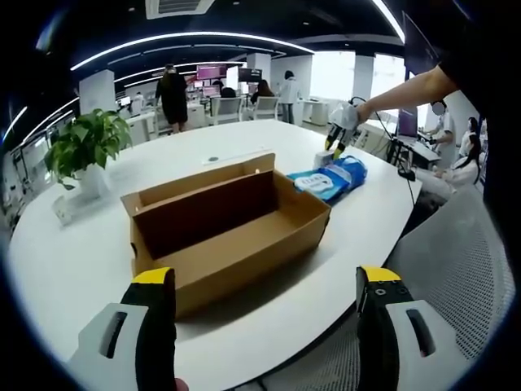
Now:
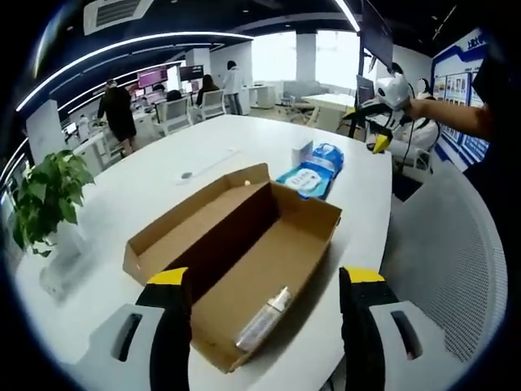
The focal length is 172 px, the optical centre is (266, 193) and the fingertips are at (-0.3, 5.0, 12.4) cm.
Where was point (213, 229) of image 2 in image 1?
[205, 192]
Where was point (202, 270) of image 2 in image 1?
[186, 227]
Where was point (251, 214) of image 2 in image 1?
[246, 194]
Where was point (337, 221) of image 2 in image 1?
[325, 220]
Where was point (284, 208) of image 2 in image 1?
[283, 201]
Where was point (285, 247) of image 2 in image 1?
[267, 230]
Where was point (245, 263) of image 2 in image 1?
[228, 236]
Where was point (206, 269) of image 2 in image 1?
[192, 229]
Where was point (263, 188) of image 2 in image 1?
[264, 174]
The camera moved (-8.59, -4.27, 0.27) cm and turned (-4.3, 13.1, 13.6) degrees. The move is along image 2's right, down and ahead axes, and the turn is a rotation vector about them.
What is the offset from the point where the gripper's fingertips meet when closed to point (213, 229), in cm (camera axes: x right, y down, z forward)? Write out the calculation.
In image 1: (205, 192)
Lens distortion: small
Without the rotation = (205, 192) rotated by (4.3, -13.1, -13.6) degrees = (156, 199)
Shift in x = 156 − 213 = -57 px
Pixels from centre = 156 − 266 = -110 px
Depth = (focal length × move right − pixels from centre × move ahead) ÷ shift = (172 × (-8.59) − (-110) × 0.27) ÷ (-57) = (-1477.48 − (-29.7)) ÷ (-57) = -1447.78 ÷ (-57) = 25.4 cm
Right of the camera ≈ -8.2 cm
Down from the camera ≈ 5.5 cm
From the fingertips = (right, down, depth) − fingertips = (-8.2, 5.5, 25.4) − (-0.3, 5.0, 12.4) = (-7.9, 0.5, 13.0) cm
Between the fingers? no
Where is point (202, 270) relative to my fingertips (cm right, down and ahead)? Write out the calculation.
In image 1: (186, 227)
Lens distortion: large, but it mostly cancels out here
Without the rotation = (186, 227) rotated by (4.3, -13.1, -13.6) degrees = (145, 243)
Shift in x = 145 − 202 = -57 px
Pixels from centre = 145 − 266 = -121 px
Depth = (focal length × move right − pixels from centre × move ahead) ÷ shift = (172 × (-8.59) − (-121) × 0.27) ÷ (-57) = (-1477.48 − (-32.67)) ÷ (-57) = -1444.81 ÷ (-57) = 25.3 cm
Right of the camera ≈ -10.8 cm
Down from the camera ≈ 12.7 cm
From the fingertips = (right, down, depth) − fingertips = (-10.8, 12.7, 25.3) − (-0.3, 5.0, 12.4) = (-10.5, 7.7, 12.9) cm
Between the fingers? no
